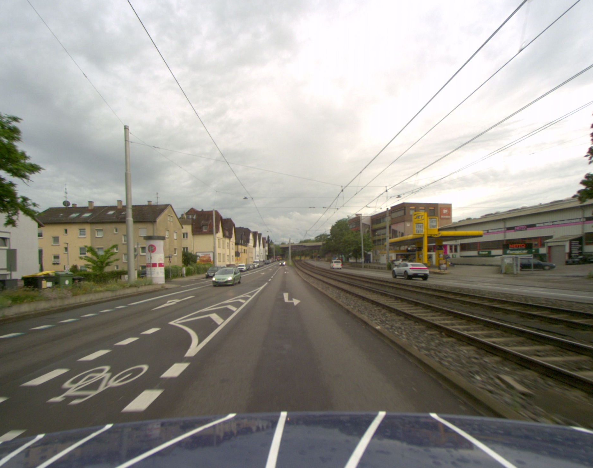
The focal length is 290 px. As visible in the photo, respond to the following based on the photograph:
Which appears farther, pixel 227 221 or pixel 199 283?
pixel 227 221

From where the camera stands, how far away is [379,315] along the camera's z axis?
32.1 ft

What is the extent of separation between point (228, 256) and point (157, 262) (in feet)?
163

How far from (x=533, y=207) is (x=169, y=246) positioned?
71.3 meters

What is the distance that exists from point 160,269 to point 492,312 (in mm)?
21851

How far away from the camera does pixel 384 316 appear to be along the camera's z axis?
9.79 m

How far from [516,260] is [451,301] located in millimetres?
23805

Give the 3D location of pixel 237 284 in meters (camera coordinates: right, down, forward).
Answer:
(-5.21, 4.49, 24.72)

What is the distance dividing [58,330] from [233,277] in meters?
15.5

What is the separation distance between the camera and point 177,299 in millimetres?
14923

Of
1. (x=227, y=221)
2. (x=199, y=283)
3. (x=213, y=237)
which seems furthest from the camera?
(x=227, y=221)

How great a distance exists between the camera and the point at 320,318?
8660mm

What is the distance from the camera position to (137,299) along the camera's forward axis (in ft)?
51.3

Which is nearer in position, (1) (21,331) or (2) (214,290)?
(1) (21,331)

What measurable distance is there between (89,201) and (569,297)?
55025mm

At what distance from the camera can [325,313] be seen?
9.66 meters

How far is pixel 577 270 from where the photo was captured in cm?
3327

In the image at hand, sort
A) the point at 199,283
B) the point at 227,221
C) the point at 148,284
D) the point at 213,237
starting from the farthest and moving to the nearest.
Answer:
the point at 227,221 > the point at 213,237 > the point at 199,283 > the point at 148,284

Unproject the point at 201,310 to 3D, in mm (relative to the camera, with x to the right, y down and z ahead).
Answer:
(-3709, 2994, 10881)

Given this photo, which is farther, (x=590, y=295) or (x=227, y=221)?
(x=227, y=221)

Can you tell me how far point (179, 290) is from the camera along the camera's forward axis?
21025mm

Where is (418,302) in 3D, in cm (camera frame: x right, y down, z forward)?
(531, 305, 1277)

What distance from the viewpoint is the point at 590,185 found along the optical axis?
16.6 m
